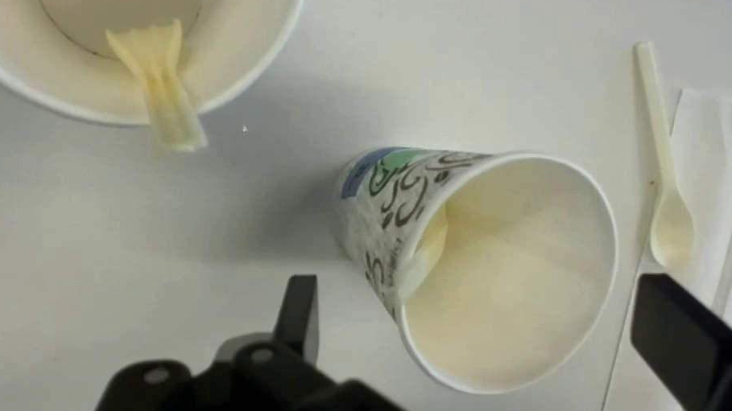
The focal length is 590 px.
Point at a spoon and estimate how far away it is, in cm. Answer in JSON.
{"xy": [671, 219], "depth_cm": 37.0}
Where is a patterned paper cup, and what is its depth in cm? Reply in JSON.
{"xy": [498, 314], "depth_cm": 23.7}
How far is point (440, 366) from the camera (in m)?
0.196
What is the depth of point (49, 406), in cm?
26.8
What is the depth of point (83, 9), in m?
0.224
